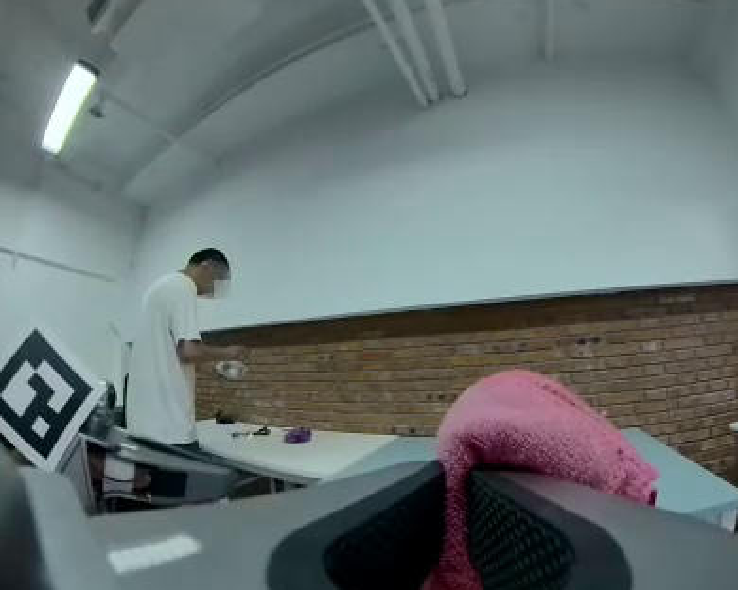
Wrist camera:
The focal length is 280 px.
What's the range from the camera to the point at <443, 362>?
1.35 meters
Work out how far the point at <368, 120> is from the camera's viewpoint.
1.82 meters
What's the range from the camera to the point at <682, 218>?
0.77 meters
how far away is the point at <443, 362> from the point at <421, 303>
0.32 meters
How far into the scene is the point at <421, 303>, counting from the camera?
1.35 meters
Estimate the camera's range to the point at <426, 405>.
1.35 meters
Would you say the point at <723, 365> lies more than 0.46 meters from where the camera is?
Yes
